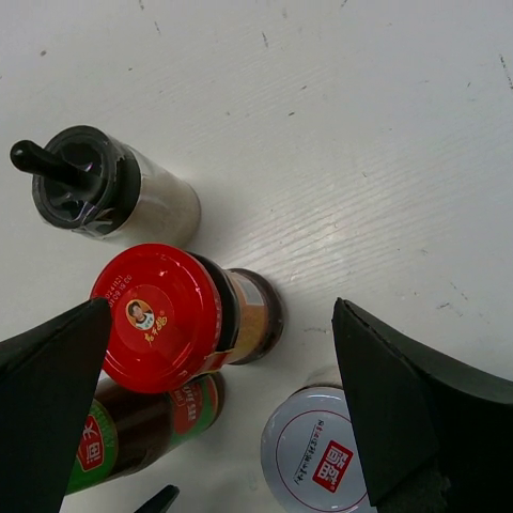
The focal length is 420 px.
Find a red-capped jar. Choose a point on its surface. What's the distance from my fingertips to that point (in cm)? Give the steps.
Where the fingertips would meet: at (220, 309), depth ≈ 14.9 cm
Red-capped jar: at (189, 315), depth ≈ 17.6 cm
Ahead = object depth − fingertip depth = 17.6 − 14.9 = 2.7 cm
Right of the fingertips ≈ -1.4 cm
Down from the fingertips ≈ 0.6 cm
Distance = √(ahead² + right² + down²) = √(2.7² + (-1.4)² + 0.6²) = 3.1 cm
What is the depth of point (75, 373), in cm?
11.6
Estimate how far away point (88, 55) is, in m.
0.388
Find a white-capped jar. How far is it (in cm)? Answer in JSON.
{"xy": [308, 451], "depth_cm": 19.1}
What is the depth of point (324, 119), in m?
0.305
